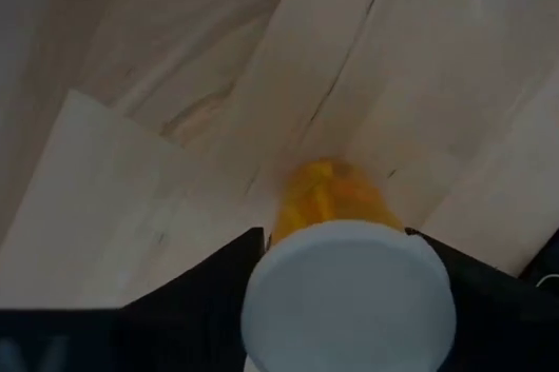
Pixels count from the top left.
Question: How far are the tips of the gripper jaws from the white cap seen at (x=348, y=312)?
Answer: Around 40 millimetres to the white cap seen at (x=348, y=312).

